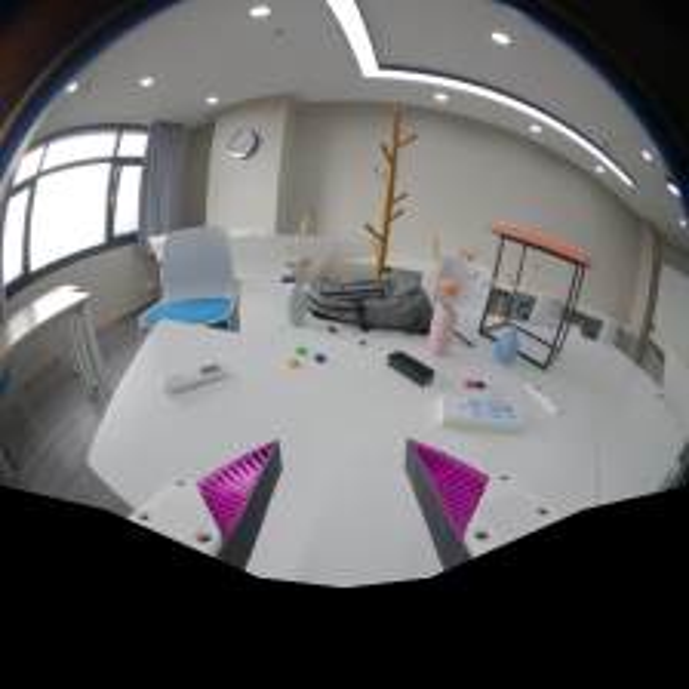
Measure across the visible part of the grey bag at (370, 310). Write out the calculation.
Real size ≈ 17.4 cm
Edges: (370, 281), (370, 327)
Size in pixels = 327 - 281 = 46 px
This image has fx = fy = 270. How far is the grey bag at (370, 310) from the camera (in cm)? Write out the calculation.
Distance = focal length * real size / size in pixels = 270 * 17.4 / 46 = 102.1 cm
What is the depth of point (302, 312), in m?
0.910
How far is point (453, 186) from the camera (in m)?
2.415
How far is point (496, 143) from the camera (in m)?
2.014
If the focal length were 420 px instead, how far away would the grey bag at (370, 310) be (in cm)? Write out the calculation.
Distance = focal length * real size / size in pixels = 420 * 17.4 / 46 = 158.9 cm
